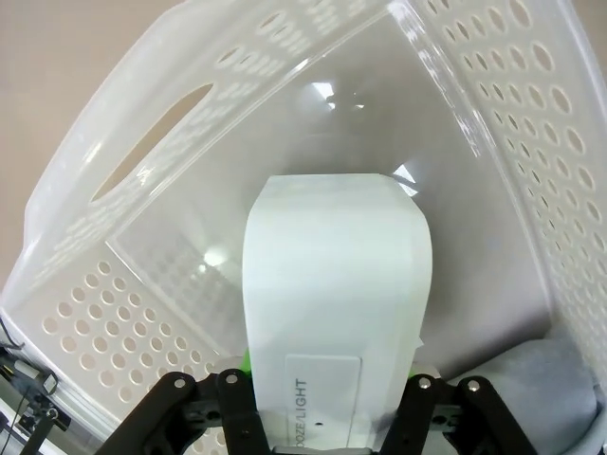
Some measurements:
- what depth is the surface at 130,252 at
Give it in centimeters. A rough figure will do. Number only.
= 17
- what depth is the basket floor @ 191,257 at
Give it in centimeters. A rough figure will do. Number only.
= 17
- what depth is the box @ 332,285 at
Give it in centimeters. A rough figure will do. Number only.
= 8
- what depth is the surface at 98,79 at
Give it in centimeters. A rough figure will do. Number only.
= 13
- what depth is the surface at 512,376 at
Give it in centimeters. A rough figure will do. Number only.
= 15
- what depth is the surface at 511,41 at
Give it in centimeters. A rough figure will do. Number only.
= 7
